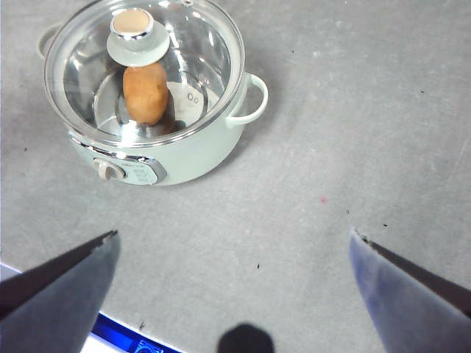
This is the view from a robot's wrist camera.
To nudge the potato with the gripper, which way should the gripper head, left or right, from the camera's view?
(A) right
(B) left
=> (B)
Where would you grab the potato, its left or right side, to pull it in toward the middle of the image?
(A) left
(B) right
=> (B)
